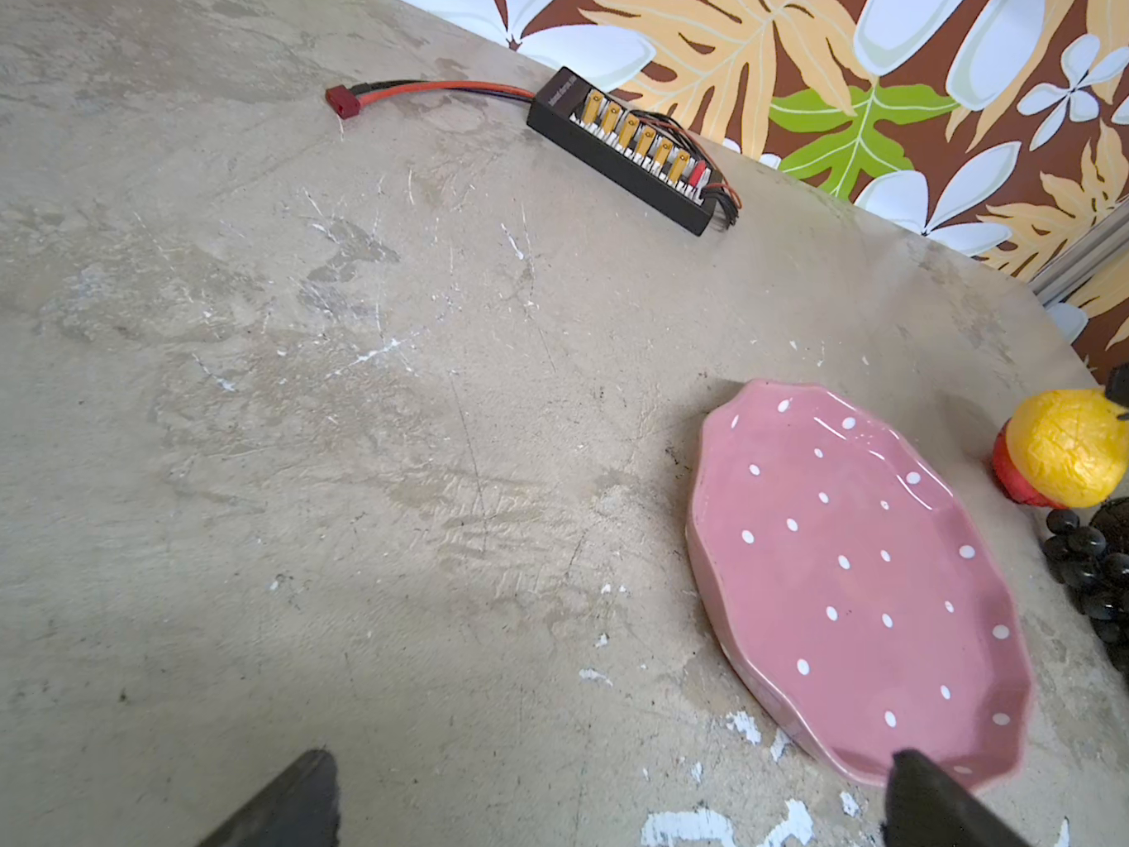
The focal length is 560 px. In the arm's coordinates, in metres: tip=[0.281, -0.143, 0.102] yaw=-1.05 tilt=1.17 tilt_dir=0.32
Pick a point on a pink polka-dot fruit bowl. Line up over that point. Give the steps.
Pink polka-dot fruit bowl: at (855, 594)
Where the gripper would land: (476, 842)
Gap right in the picture ≈ 0.166 m
Gap up in the picture ≈ 0.100 m
Picture right, in the arm's axes = (cos(yaw), sin(yaw)) = (cos(-1.05), sin(-1.05)) = (0.498, -0.867)
Picture up, in the arm's axes = (-sin(yaw), cos(yaw)) = (0.867, 0.498)
Move = gap right × picture right + gap up × picture up = 0.166 × (0.498, -0.867) + 0.100 × (0.867, 0.498) = (0.169, -0.094) m
Target = tip + move = (0.281, -0.143) + (0.169, -0.094) = (0.450, -0.237) m
Distance to move = √(0.169² + (-0.094)²) = 0.193 m
Lined up to begin with (within 0.02 m)? 0.193 ≥ 0.02, so no
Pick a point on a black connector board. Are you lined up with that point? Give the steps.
Black connector board: at (629, 146)
Where the gripper would land: (476, 842)
Gap right in the picture ≈ 0.044 m
Gap up in the picture ≈ 0.389 m
Picture right, in the arm's axes = (cos(yaw), sin(yaw)) = (cos(-1.05), sin(-1.05)) = (0.498, -0.867)
Picture up, in the arm's axes = (-sin(yaw), cos(yaw)) = (0.867, 0.498)
Move = gap right × picture right + gap up × picture up = 0.044 × (0.498, -0.867) + 0.389 × (0.867, 0.498) = (0.359, 0.156) m
Target = tip + move = (0.281, -0.143) + (0.359, 0.156) = (0.640, 0.013) m
Distance to move = √(0.359² + 0.156²) = 0.391 m
Lined up (within 0.02 m)? 0.391 ≥ 0.02, so no
